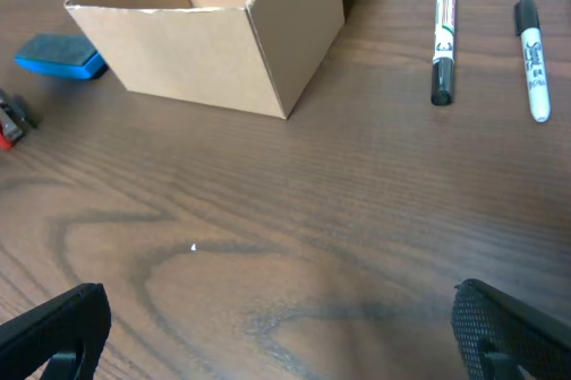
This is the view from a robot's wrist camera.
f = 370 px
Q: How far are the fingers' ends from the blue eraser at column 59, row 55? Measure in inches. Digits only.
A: 17.7
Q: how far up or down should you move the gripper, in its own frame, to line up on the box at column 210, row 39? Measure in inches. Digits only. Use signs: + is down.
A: -2.0
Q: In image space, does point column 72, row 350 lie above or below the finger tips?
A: Below
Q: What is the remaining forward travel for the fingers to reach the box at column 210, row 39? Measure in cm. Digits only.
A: 19.1
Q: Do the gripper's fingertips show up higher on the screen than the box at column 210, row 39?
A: No
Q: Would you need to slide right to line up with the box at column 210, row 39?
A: No
